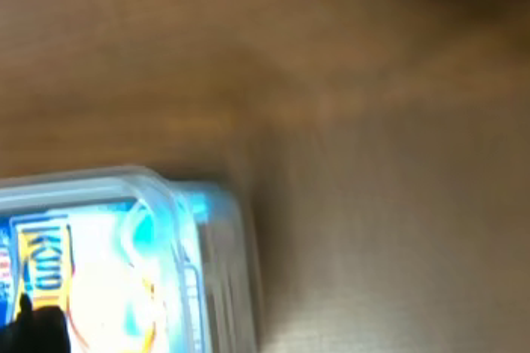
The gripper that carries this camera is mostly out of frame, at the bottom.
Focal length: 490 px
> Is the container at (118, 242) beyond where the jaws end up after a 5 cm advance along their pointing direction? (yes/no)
Yes
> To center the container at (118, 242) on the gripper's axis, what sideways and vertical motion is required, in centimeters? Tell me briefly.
Move 9.3 cm to the left and 5.8 cm down.
